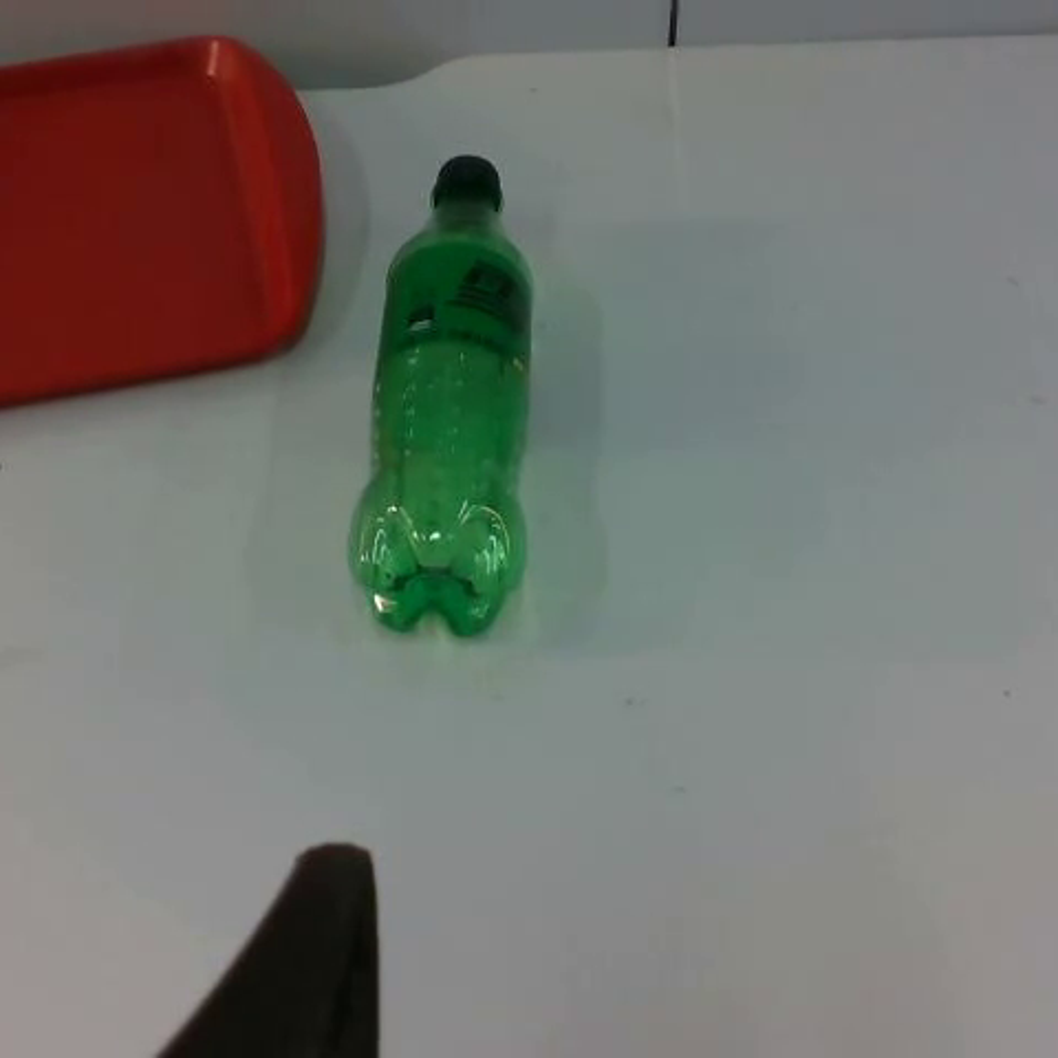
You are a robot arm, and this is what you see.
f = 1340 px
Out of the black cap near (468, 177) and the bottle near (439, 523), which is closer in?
The bottle.
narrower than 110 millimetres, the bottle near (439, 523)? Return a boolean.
True
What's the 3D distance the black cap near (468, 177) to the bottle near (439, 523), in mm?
Approx. 212 millimetres.
